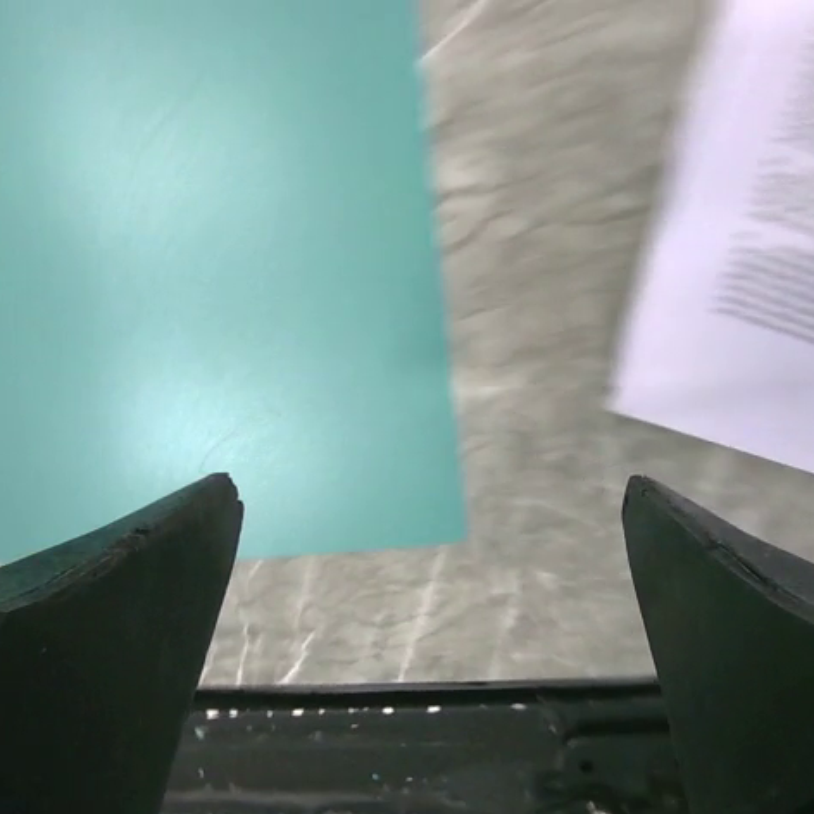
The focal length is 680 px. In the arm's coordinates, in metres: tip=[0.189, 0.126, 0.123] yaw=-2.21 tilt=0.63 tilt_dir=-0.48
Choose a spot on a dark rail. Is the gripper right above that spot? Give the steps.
Dark rail: pixel (407, 744)
Where the gripper would land: (477, 385)
Error right in the picture ≈ -0.031 m
Error up in the picture ≈ -0.163 m
Picture right, in the arm's axes = (cos(yaw), sin(yaw)) = (cos(-2.21), sin(-2.21)) = (-0.597, -0.803)
Picture up, in the arm's axes = (-sin(yaw), cos(yaw)) = (0.803, -0.597)
Move = error right · picture right + error up · picture up = -0.031 · (-0.597, -0.803) + (-0.163) · (0.803, -0.597) = (-0.112, 0.122) m
Target = tip + move = (0.189, 0.126) + (-0.112, 0.122) = (0.077, 0.248) m
Distance to move = √((-0.112)² + 0.122²) = 0.166 m
Lined up (within 0.02 m)? 0.166 ≥ 0.02, so no
